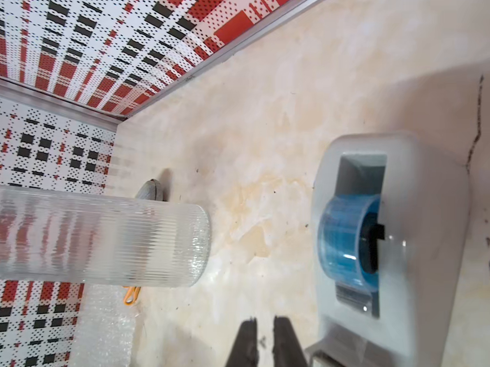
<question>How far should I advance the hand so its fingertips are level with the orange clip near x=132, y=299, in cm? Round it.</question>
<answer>24 cm more.</answer>
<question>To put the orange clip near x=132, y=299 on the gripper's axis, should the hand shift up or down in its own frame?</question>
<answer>The gripper should go down.</answer>
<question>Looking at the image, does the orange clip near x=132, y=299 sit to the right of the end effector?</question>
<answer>no</answer>
